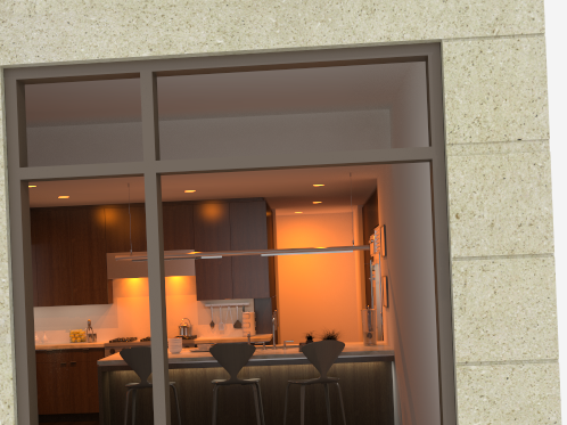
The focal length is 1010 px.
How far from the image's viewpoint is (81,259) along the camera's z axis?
12218 millimetres

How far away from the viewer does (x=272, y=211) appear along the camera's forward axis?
1444 cm

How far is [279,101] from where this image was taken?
26.5 ft

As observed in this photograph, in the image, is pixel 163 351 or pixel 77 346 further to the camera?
pixel 77 346

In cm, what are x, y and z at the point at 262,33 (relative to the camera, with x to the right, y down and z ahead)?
(-11, -92, 528)

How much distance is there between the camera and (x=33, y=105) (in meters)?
7.71

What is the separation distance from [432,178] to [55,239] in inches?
307

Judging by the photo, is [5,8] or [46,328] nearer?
[5,8]

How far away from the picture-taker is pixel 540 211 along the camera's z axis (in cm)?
517

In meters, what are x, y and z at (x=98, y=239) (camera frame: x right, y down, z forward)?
(-2.25, 0.33, 12.23)

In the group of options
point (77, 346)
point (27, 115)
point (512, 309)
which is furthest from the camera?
point (77, 346)

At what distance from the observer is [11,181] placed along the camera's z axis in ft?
17.7

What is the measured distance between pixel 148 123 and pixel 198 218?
688cm

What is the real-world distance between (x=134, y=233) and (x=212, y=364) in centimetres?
350

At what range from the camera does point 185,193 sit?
1123cm

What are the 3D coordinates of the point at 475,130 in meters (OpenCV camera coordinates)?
(0.97, -0.41, 5.20)

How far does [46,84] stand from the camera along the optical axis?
6.96m

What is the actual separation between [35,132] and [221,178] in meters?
1.90

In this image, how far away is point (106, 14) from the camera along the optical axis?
5.33 meters

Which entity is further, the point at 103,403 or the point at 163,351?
the point at 103,403

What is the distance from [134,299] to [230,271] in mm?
1302

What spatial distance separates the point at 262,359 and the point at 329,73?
10.3 ft

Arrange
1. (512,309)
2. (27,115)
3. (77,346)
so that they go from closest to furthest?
1. (512,309)
2. (27,115)
3. (77,346)
